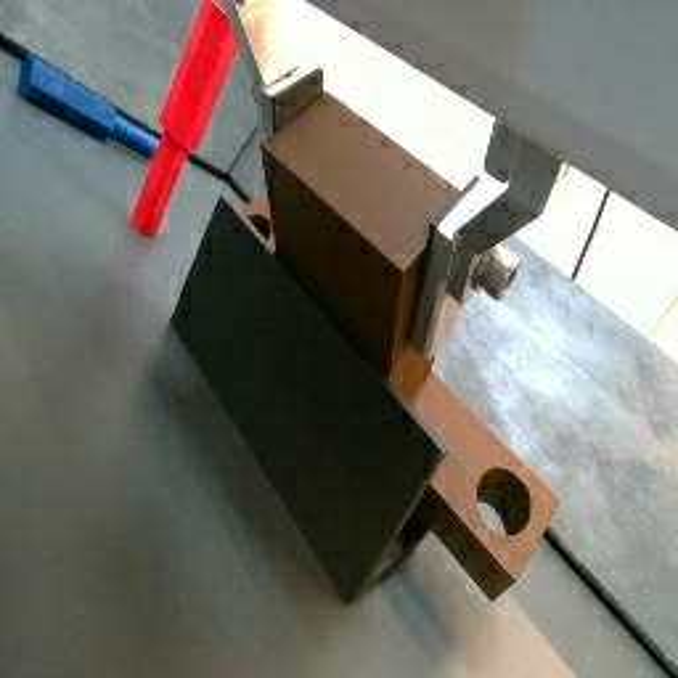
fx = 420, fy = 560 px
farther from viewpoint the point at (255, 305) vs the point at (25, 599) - the point at (255, 305)
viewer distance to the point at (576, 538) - 11.8 in
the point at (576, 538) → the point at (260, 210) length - 11.1 in
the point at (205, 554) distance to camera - 4.3 in
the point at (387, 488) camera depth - 5.0 in
